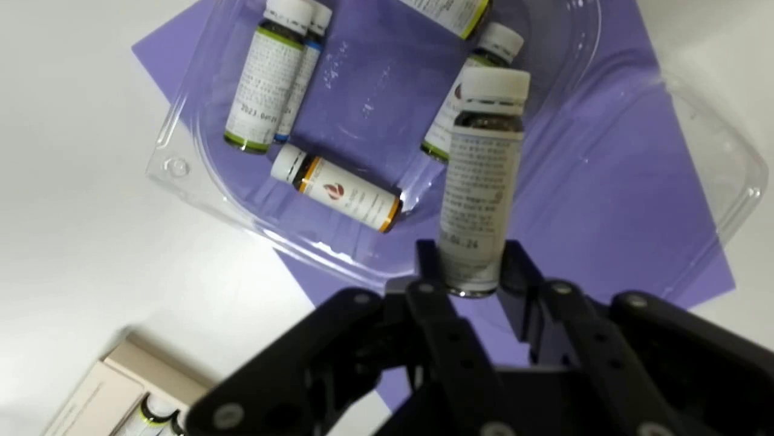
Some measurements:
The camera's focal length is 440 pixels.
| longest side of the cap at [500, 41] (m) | 0.02 |
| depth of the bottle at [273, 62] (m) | 0.22 |
